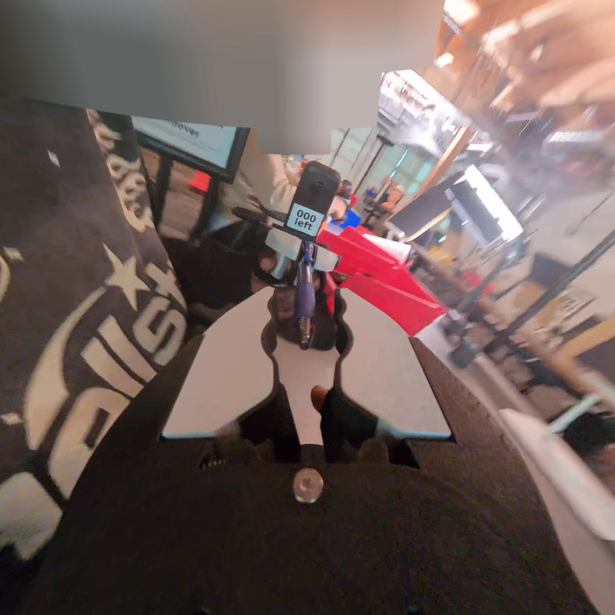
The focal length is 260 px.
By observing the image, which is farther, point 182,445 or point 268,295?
point 268,295

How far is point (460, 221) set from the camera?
2643mm

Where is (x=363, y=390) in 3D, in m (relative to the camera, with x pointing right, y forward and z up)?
(0.016, 0.074, -0.024)

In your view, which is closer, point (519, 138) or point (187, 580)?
point (187, 580)

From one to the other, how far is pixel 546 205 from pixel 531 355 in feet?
16.307

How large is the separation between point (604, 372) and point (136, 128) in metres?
0.960

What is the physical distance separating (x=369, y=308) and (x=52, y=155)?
0.816ft

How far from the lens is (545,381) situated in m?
1.609

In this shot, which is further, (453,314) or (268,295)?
(453,314)

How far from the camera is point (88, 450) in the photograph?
0.147 meters

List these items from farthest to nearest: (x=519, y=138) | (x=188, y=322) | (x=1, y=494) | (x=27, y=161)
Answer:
1. (x=519, y=138)
2. (x=188, y=322)
3. (x=27, y=161)
4. (x=1, y=494)

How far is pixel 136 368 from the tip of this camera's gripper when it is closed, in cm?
16.1

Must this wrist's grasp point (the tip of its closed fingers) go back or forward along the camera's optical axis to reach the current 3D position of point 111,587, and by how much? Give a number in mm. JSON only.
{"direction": "back", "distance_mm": 106}

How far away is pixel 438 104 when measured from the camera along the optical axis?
4.243 m

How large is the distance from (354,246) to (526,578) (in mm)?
659

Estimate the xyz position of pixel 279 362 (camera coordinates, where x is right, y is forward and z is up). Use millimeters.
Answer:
(-37, 338, -72)

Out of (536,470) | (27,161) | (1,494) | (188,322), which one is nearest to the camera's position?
(1,494)

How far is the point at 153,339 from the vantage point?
0.766 ft

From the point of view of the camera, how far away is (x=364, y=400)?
70 mm

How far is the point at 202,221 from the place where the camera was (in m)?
1.085

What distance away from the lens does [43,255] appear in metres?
0.165

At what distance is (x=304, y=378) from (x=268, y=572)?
0.995ft

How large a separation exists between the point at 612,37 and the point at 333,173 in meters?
4.975

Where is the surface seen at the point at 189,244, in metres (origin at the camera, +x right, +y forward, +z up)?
(-0.159, 0.347, 0.085)

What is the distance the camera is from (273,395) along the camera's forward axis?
0.072 meters

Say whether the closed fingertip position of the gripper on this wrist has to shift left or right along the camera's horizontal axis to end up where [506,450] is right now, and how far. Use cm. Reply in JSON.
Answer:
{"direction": "right", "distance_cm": 4.6}

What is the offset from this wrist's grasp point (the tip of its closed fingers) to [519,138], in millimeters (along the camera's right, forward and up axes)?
(3631, 4277, 2887)
